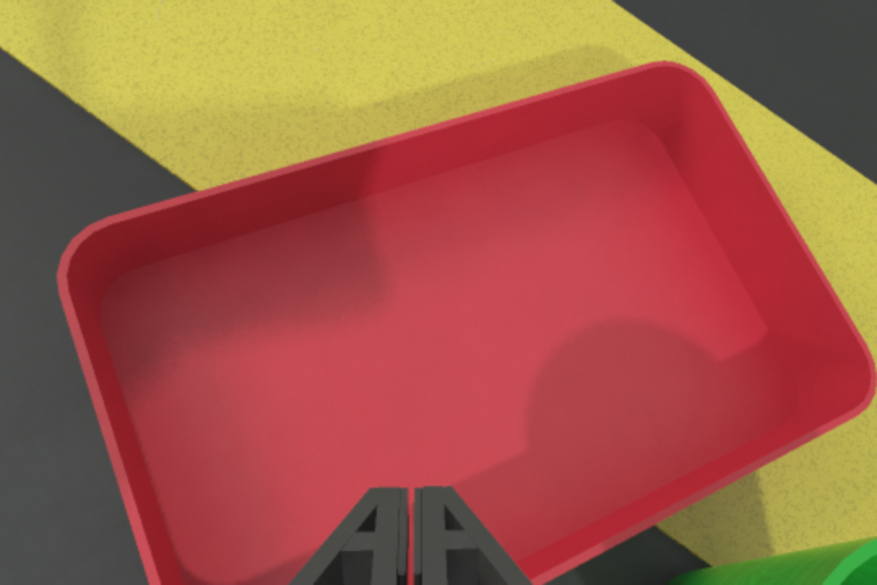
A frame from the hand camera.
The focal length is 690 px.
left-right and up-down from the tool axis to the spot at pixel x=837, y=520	Right by 0.163m, down by 0.124m
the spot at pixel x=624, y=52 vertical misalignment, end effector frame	Up by 0.027m
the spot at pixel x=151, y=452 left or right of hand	Left
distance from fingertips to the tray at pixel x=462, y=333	0.155m
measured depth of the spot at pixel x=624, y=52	0.326m
